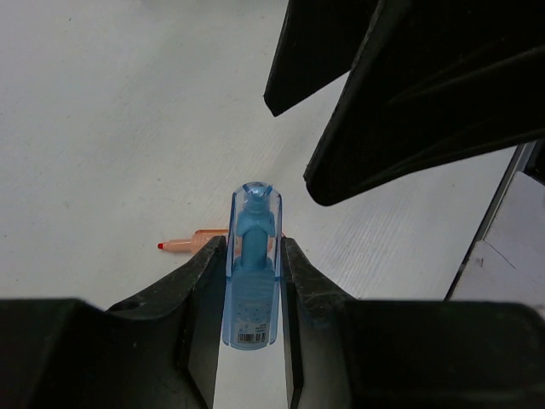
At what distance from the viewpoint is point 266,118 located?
0.35 meters

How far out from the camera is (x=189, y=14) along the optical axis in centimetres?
37.4

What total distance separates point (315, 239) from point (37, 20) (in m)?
0.38

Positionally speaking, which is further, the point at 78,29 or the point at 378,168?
the point at 78,29

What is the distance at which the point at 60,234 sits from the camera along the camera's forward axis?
308mm

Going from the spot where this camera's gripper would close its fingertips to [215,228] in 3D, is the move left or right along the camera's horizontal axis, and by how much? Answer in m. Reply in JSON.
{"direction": "left", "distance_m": 0.042}

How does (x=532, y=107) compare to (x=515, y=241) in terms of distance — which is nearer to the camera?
(x=532, y=107)

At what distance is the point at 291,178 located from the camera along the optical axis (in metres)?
0.33

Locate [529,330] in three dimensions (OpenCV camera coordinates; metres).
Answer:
(0.025, 0.012, 0.032)

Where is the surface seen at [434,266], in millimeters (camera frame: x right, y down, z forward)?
(163, 57, 322)

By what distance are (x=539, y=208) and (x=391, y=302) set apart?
41.0cm

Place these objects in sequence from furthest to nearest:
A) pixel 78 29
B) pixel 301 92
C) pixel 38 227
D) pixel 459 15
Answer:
pixel 78 29, pixel 38 227, pixel 301 92, pixel 459 15

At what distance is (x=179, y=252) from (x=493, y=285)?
0.30m

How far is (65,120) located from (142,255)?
0.529ft

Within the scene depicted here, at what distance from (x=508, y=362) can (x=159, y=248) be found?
0.30 meters

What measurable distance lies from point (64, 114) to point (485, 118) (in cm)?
36.9

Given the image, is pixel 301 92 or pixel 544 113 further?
pixel 301 92

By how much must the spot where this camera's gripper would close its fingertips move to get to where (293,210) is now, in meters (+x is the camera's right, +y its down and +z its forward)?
(0.032, -0.014, 0.178)

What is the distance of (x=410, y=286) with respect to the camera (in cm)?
31.6

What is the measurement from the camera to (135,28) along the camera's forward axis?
36.5 centimetres

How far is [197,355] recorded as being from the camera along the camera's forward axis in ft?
0.27

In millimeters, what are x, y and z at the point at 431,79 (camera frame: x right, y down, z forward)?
(43, -33, 86)

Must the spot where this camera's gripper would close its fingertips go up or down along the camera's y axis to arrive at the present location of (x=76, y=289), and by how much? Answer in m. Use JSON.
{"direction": "down", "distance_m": 0.057}

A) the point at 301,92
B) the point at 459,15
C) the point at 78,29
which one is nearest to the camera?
the point at 459,15

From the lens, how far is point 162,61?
1.173 ft

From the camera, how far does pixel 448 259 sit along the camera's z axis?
0.32 metres

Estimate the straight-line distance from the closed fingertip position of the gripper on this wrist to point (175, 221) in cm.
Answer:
18.7
